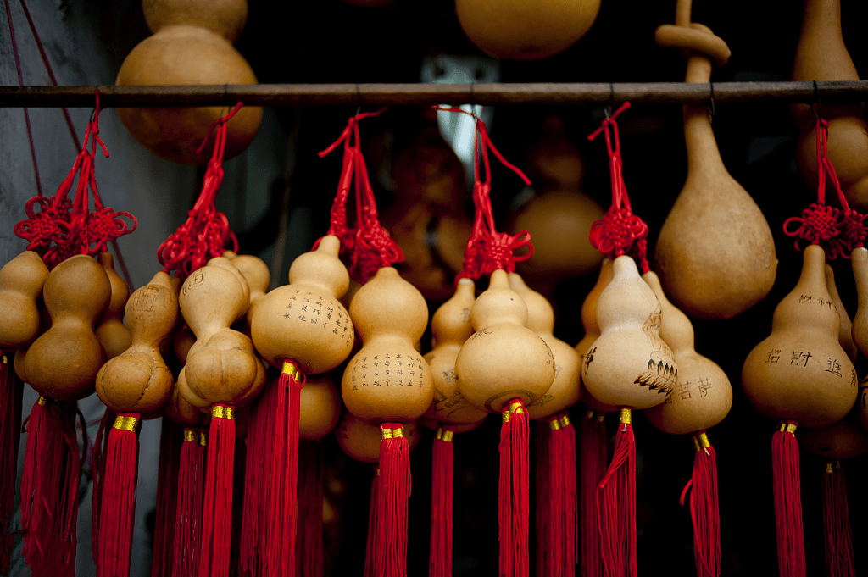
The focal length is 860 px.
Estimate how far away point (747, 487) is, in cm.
71.9
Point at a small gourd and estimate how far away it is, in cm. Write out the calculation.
Pixel: (802, 356)
Edges: (798, 424), (812, 245)
Size in pixels = sqrt((812 - 798)^2 + (424 - 245)^2) = 180 px
Actual size: about 12.2 cm
Distance = focal length * actual size / size in pixels = 860 * 12.2 / 180 = 58.3 cm
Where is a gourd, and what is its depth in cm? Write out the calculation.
Pixel: (447, 355)
Edges: (448, 423), (459, 279)
Size in pixels = sqrt((459 - 448)^2 + (423 - 279)^2) = 144 px
Actual size: about 10.2 cm
Distance = focal length * actual size / size in pixels = 860 * 10.2 / 144 = 60.9 cm
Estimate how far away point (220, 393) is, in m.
0.543
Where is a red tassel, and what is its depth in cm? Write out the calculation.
Pixel: (189, 503)
Edges: (184, 576), (194, 429)
Size in pixels = sqrt((194 - 184)^2 + (576 - 429)^2) = 147 px
Actual size: about 10.1 cm
Distance = focal length * actual size / size in pixels = 860 * 10.1 / 147 = 59.1 cm
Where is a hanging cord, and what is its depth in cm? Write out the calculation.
Pixel: (203, 216)
Edges: (185, 279), (237, 103)
Size in pixels = sqrt((237 - 185)^2 + (279 - 103)^2) = 184 px
Actual size: about 13.3 cm
Distance = focal length * actual size / size in pixels = 860 * 13.3 / 184 = 62.2 cm
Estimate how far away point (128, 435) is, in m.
0.564
